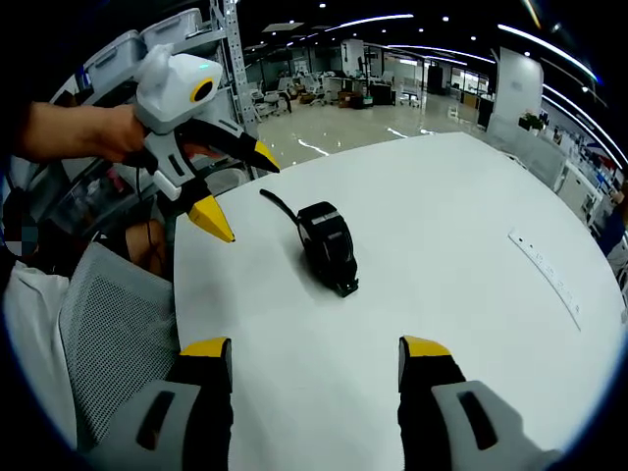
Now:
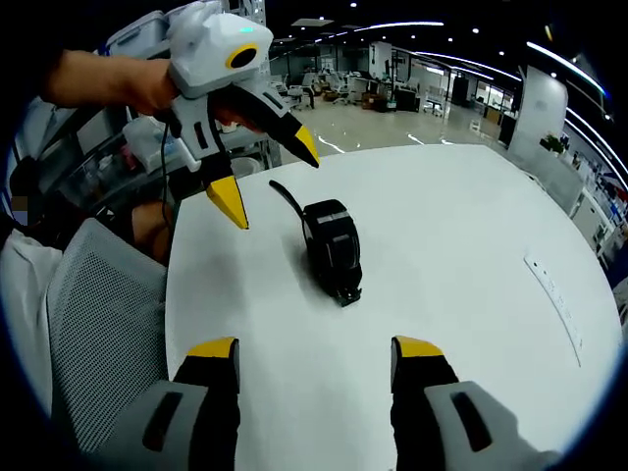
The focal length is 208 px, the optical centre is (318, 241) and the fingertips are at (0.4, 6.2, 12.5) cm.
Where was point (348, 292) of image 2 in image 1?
[347, 283]
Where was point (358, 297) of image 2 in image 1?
[356, 287]
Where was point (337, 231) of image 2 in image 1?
[331, 229]
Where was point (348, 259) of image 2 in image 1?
[344, 253]
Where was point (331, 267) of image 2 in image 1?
[329, 262]
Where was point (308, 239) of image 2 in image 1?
[305, 240]
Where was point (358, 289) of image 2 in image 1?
[355, 280]
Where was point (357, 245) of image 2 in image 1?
[350, 240]
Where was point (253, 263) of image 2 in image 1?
[253, 268]
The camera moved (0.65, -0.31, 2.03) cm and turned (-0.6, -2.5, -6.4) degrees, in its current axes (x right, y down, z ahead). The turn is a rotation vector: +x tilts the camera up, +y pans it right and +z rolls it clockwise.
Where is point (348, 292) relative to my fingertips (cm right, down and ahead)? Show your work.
Match in image 1: (347, 283)
Lens distortion: small
With the camera's turn undone = (347, 283) rotated by (0.6, 2.5, 6.4) degrees = (351, 284)
Parallax in y = 284 − 292 = -8 px, too small to triangulate
Depth ≈ 21.9 cm
Right of the camera ≈ 3.3 cm
Down from the camera ≈ 5.5 cm
From the fingertips = (right, down, depth) − fingertips = (3.3, 5.5, 21.9) − (0.4, 6.2, 12.5) = (2.9, -0.7, 9.4) cm
Is that point where the fingertips would close? no
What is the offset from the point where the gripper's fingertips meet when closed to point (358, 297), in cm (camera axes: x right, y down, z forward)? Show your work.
Match in image 1: (356, 287)
Lens distortion: small
With the camera's turn undone = (356, 287) rotated by (0.6, 2.5, 6.4) degrees = (360, 290)
Parallax in y = 290 − 297 = -7 px, too small to triangulate
Depth ≈ 22.0 cm
Right of the camera ≈ 4.5 cm
Down from the camera ≈ 6.2 cm
From the fingertips = (right, down, depth) − fingertips = (4.5, 6.2, 22.0) − (0.4, 6.2, 12.5) = (4.1, 0.0, 9.5) cm
Is that point where the fingertips would close? no
